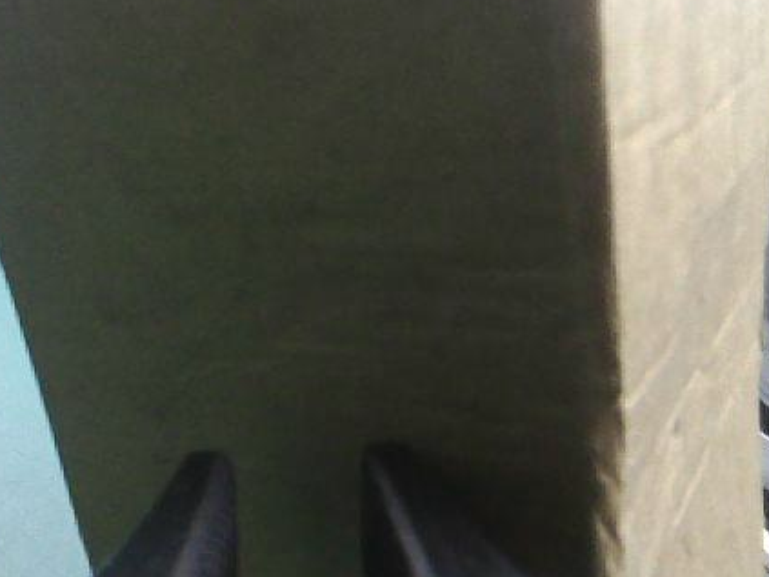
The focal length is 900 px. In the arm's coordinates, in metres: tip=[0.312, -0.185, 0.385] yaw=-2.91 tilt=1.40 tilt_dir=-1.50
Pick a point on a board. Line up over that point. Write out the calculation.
Board: at (315, 157)
Where the gripper would land: (301, 511)
Error right in the picture ≈ -0.029 m
Error up in the picture ≈ 0.012 m
Picture right, in the arm's axes = (cos(yaw), sin(yaw)) = (cos(-2.91), sin(-2.91)) = (-0.973, -0.230)
Picture up, in the arm's axes = (-sin(yaw), cos(yaw)) = (0.230, -0.973)
Move = error right × picture right + error up × picture up = -0.029 × (-0.973, -0.230) + 0.012 × (0.230, -0.973) = (0.031, -0.005) m
Target = tip + move = (0.312, -0.185) + (0.031, -0.005) = (0.343, -0.190) m
Length of the move = √(0.031² + (-0.005)²) = 0.031 m
Lined up before the move (within 0.02 m)? 0.031 ≥ 0.02, so no
